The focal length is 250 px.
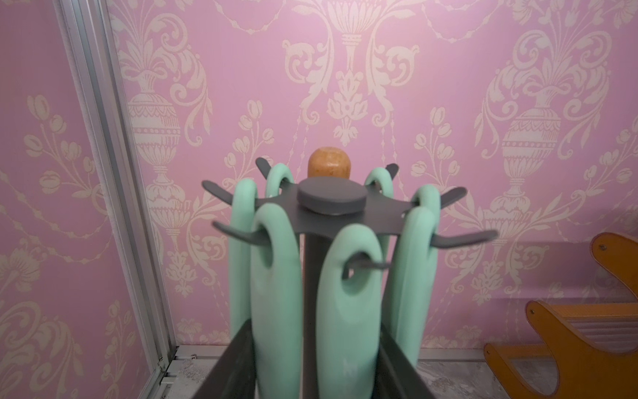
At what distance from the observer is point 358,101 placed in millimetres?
343

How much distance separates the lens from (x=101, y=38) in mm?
289

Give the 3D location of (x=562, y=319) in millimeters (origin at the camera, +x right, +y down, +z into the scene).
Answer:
(333, 153, 352)

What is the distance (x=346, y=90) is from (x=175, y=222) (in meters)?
0.334

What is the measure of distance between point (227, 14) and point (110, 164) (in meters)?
0.248

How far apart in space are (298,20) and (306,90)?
7.9 centimetres

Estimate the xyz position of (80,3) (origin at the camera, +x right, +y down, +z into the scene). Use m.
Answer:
(-0.277, -0.213, 0.270)

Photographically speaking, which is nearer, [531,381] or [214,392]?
[214,392]

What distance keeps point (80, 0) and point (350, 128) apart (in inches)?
13.95

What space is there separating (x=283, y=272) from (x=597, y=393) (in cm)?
46.1

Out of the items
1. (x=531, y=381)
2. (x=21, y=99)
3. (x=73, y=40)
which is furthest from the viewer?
(x=531, y=381)

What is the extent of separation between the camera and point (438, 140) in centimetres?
36.6

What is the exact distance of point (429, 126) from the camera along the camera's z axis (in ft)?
1.175

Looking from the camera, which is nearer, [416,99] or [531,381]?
[416,99]

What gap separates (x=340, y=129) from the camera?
35.6cm

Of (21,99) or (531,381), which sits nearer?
(21,99)

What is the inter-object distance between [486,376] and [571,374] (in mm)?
152

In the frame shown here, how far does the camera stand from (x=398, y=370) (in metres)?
0.070

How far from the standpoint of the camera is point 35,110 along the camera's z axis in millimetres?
246

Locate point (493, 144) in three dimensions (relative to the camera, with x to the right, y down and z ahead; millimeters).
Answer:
(259, -77, 371)

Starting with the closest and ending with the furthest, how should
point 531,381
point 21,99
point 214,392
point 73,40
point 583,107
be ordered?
point 214,392, point 21,99, point 73,40, point 583,107, point 531,381

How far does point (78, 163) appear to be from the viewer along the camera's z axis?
0.298 m

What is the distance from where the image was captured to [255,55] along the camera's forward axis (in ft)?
1.044
